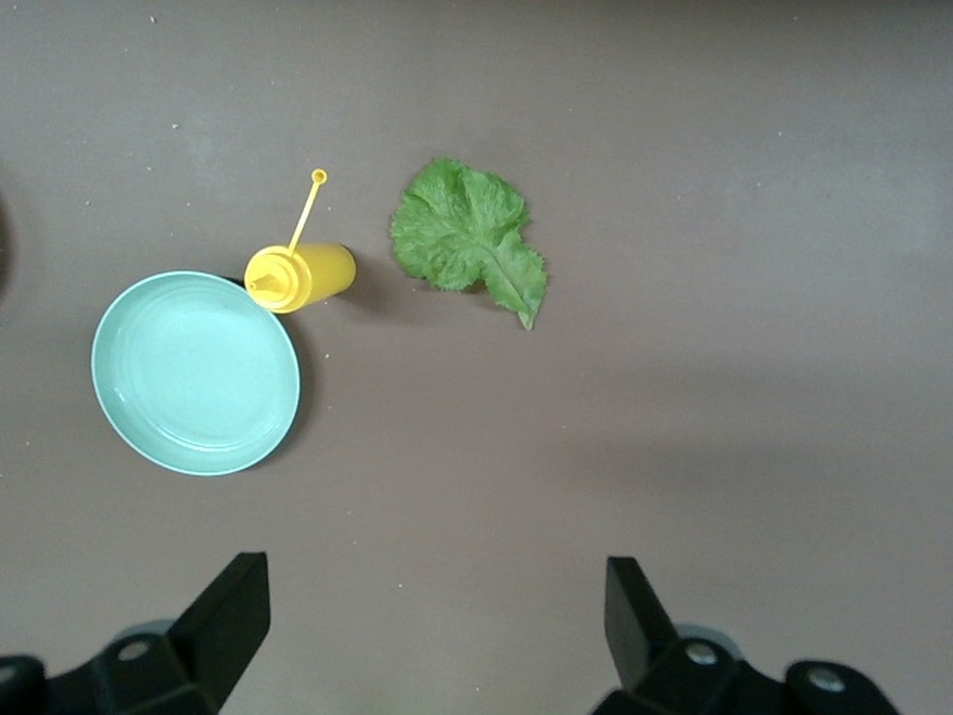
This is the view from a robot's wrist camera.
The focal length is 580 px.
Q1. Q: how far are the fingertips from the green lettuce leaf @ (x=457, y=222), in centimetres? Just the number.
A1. 40

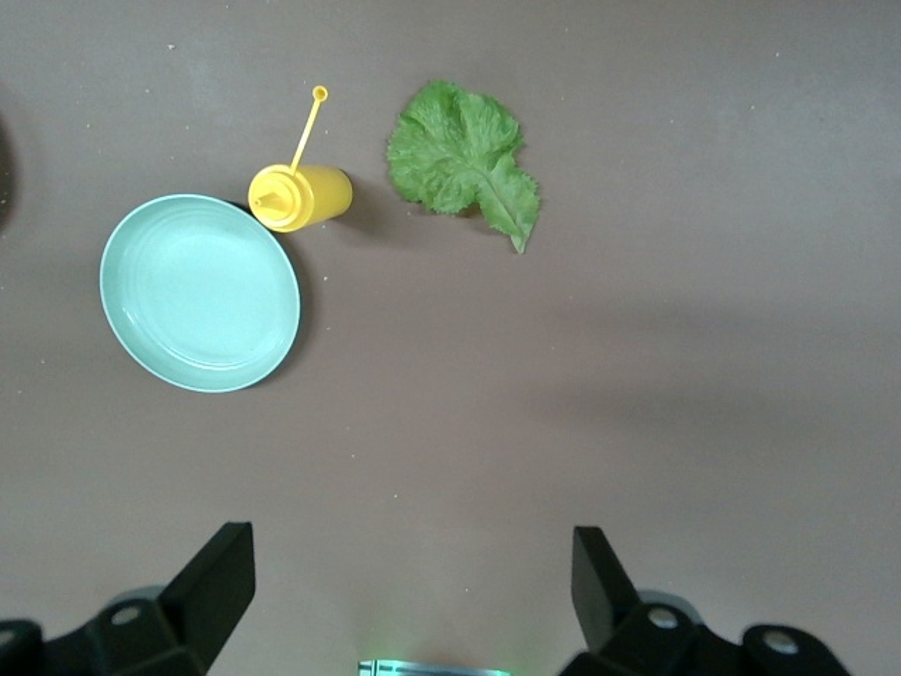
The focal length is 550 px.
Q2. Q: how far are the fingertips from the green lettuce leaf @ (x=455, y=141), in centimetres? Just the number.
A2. 42

